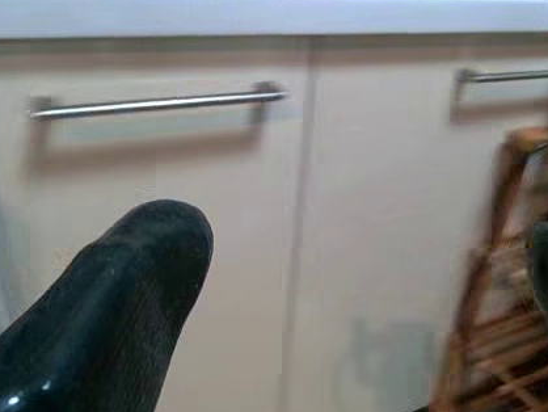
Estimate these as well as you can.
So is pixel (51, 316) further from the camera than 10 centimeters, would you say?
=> no
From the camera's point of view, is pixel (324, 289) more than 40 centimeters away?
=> yes
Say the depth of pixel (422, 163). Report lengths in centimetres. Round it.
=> 65 centimeters
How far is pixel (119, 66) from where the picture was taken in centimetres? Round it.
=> 44 centimeters
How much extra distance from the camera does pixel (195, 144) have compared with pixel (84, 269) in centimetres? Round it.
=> 43 centimeters
